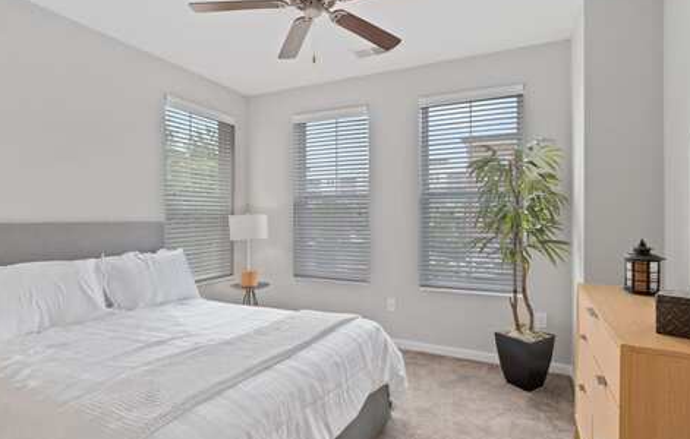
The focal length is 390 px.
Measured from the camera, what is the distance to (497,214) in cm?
292

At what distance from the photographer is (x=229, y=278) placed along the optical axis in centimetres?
433

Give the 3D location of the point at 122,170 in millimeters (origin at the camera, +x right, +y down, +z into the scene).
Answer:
(-1828, -405, 3156)

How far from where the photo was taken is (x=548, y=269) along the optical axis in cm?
326

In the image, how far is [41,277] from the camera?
2239 millimetres

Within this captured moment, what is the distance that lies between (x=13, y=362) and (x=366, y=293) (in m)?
2.84

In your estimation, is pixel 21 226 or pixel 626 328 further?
pixel 21 226

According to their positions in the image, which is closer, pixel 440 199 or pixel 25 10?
pixel 25 10

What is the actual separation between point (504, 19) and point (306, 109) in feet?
7.08

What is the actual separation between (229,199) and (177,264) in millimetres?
1371

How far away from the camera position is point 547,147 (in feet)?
9.79

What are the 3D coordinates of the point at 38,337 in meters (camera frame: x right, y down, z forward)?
(-1.59, 0.61, 2.01)

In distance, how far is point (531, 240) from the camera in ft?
10.3

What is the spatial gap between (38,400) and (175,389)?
49cm

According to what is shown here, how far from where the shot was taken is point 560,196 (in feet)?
9.45

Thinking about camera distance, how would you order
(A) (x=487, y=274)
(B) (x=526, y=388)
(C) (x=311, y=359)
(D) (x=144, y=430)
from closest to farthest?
(D) (x=144, y=430), (C) (x=311, y=359), (B) (x=526, y=388), (A) (x=487, y=274)

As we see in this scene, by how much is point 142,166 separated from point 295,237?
1.70 meters

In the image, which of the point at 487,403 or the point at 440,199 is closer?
the point at 487,403

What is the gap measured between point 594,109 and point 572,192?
0.79 m

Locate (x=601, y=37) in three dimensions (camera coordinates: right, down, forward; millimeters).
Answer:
(1613, -1149, 2413)

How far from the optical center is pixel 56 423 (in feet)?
4.24

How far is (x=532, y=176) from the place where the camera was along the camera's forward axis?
289 cm

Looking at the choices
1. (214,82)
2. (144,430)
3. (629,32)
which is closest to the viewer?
(144,430)
